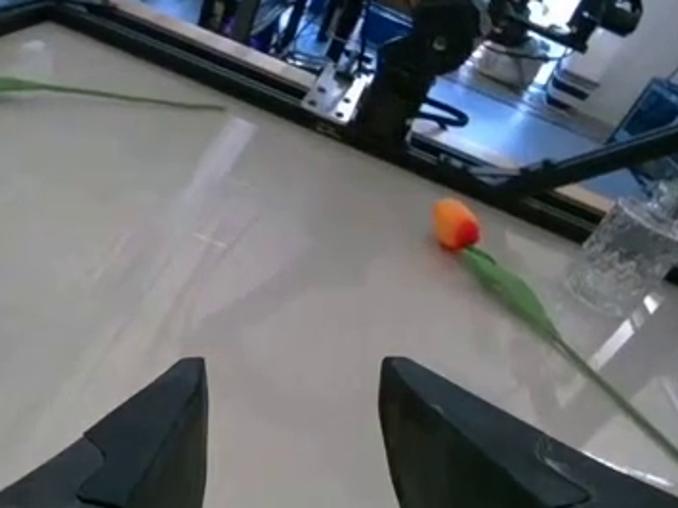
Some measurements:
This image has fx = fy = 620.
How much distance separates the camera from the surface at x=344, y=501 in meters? 0.283
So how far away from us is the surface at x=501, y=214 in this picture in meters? 0.647
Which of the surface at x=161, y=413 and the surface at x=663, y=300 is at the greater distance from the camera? surface at x=663, y=300
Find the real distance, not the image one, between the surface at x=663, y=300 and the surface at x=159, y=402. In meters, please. 0.634
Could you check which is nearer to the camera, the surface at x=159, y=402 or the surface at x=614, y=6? surface at x=159, y=402
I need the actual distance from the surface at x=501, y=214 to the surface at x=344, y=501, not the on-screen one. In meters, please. 0.423
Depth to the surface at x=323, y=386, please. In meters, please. 0.339
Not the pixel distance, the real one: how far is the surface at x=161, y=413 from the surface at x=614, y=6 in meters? 2.028
